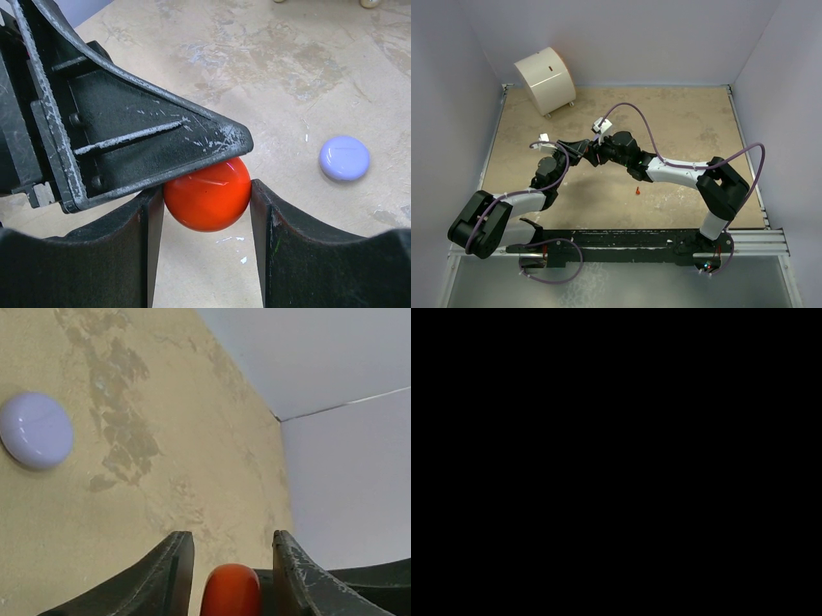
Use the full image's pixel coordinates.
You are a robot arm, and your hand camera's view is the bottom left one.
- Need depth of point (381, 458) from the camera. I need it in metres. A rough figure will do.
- About 0.82 metres
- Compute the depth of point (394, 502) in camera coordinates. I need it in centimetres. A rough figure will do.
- About 77 centimetres
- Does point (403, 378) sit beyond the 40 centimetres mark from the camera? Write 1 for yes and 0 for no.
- 1
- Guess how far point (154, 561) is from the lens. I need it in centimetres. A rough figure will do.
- About 11 centimetres
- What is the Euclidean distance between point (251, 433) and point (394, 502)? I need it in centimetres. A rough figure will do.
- About 33 centimetres
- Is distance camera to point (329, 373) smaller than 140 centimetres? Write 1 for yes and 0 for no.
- 1
